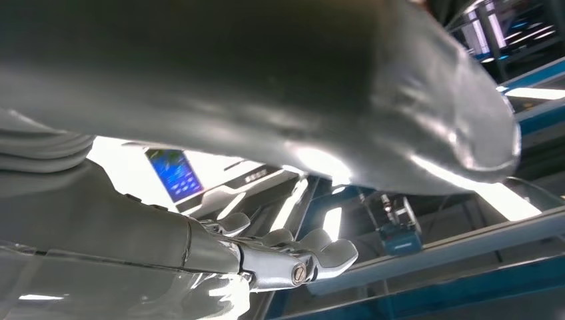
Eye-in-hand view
Query: Checking: how far is point (323, 291) from my camera right now? In feet, please. Number only.
Result: 8.1
Query: I want to know how far point (427, 261) is from the camera. In feet, please. Number only.
Result: 7.1
Query: Tell me the distance between the camera and point (430, 298). In feet, please. Number only.
Result: 6.8
